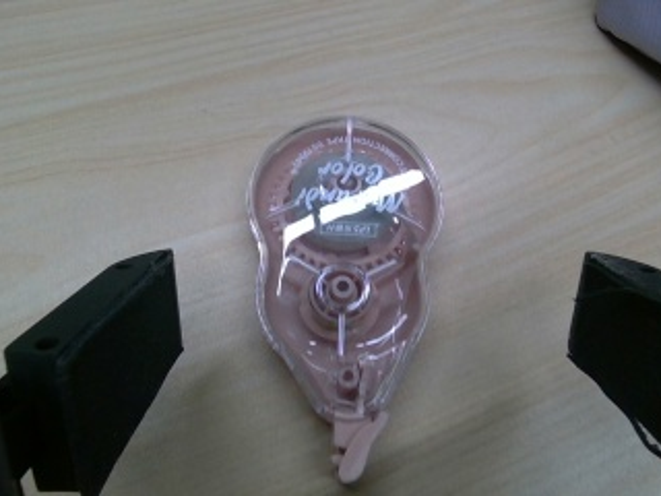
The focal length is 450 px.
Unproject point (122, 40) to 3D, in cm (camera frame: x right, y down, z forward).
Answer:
(-7.6, -7.6, 16.3)

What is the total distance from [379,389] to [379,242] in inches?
1.40

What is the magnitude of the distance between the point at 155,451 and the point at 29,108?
4.63 inches

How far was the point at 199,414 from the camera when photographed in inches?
4.09

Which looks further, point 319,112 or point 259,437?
point 319,112

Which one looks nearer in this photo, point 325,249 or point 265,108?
point 325,249

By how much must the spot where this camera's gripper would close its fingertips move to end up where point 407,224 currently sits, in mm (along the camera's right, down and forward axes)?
(10, -14, 4)

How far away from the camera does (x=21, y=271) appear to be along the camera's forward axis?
0.391ft

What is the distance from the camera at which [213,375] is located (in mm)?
108

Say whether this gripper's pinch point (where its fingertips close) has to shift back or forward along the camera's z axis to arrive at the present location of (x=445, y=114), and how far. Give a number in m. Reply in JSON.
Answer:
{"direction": "forward", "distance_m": 0.038}

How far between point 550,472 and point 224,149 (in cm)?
12.3

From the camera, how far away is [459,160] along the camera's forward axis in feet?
0.467

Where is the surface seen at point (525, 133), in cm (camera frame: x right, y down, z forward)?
(6.5, -3.8, 14.9)

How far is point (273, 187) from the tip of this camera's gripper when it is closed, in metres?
0.037

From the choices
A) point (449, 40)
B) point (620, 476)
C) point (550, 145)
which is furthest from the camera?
point (449, 40)

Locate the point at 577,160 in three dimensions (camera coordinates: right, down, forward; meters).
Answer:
(0.080, -0.029, 0.144)

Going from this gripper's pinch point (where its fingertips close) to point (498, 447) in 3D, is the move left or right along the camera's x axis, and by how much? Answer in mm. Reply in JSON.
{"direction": "right", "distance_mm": 28}

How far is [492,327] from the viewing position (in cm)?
11.6

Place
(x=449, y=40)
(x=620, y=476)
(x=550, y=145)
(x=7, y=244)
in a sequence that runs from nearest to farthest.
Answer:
(x=620, y=476), (x=7, y=244), (x=550, y=145), (x=449, y=40)

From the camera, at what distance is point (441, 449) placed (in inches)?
4.02

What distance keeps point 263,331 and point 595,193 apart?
0.360ft

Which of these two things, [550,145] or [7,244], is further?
[550,145]

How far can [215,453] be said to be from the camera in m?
0.100

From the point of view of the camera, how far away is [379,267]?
0.111 meters

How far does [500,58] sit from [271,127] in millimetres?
91

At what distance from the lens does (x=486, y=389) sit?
10.9 centimetres
